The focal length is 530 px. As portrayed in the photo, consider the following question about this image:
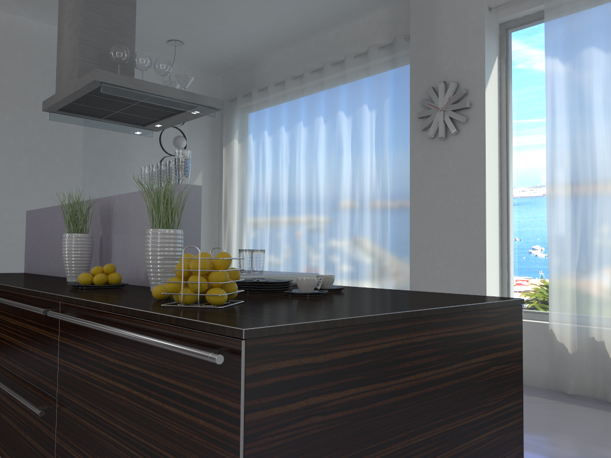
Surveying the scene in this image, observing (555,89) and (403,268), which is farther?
(403,268)

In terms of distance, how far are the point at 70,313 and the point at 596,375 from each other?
3.54 metres

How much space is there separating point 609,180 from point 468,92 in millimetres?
1341

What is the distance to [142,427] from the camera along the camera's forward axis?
1386 mm

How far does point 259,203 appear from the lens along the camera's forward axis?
21.7ft

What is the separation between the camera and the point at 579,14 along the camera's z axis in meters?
3.92

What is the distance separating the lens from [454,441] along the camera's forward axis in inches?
63.6

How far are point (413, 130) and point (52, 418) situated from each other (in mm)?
3861

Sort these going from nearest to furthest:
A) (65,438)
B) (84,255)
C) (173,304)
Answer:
(173,304), (65,438), (84,255)

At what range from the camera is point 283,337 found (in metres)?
1.16

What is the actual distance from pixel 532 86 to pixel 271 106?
123 inches

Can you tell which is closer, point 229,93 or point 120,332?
point 120,332

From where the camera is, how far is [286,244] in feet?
20.2

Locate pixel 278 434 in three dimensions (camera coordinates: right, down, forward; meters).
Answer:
(-0.06, 0.44, 1.14)

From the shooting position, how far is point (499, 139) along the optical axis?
14.7 feet

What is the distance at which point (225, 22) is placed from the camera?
5710 mm

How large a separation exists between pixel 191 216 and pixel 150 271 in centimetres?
32

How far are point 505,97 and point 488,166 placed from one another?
25.1 inches

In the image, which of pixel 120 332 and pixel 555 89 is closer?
pixel 120 332

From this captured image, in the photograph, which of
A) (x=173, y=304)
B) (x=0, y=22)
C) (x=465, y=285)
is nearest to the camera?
(x=173, y=304)

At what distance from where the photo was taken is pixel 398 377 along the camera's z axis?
56.5 inches

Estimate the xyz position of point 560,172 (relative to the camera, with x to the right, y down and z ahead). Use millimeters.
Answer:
(1910, -422, 3962)

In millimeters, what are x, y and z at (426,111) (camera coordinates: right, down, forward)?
(1078, -1046, 4696)
